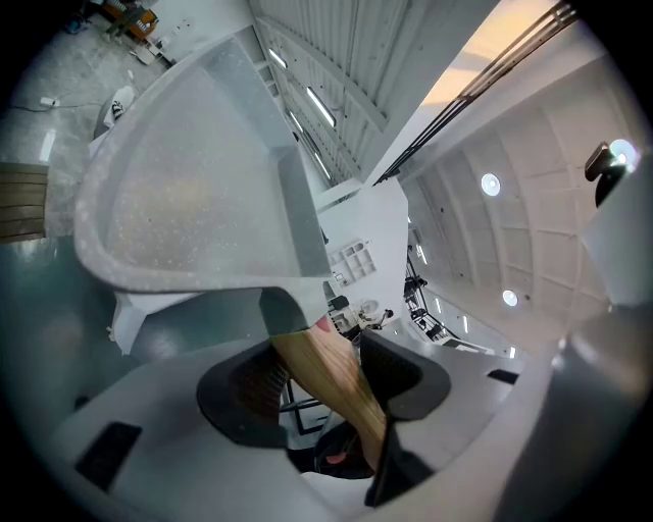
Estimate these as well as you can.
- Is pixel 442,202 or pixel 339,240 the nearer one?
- Pixel 339,240 is closer.
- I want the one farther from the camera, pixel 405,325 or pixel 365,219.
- Pixel 405,325 is the farther one.
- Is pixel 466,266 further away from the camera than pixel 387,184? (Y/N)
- Y
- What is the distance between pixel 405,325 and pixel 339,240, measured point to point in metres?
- They're about 4.62 m apart.
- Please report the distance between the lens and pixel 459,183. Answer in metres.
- Roughly 3.90 m.
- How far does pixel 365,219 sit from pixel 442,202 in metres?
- I'd say 3.98 m.
